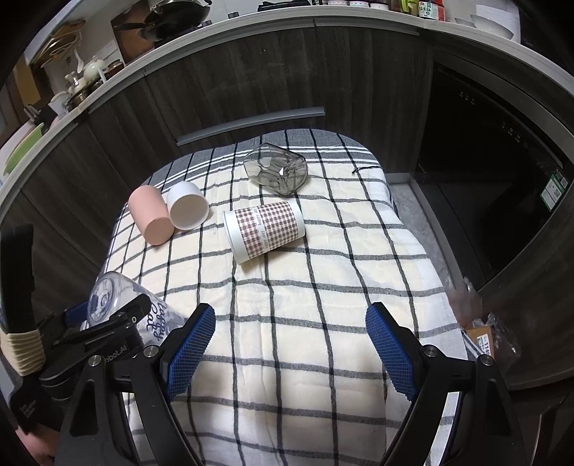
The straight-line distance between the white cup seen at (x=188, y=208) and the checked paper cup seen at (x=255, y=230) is 14.6 centimeters.
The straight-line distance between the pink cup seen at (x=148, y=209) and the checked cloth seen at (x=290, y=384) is 33.4 centimeters.
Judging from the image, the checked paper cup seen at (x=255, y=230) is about 9.3 centimeters long.
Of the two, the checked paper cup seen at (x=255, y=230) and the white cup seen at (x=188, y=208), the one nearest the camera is the checked paper cup.
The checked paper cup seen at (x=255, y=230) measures 5.6 centimeters across.
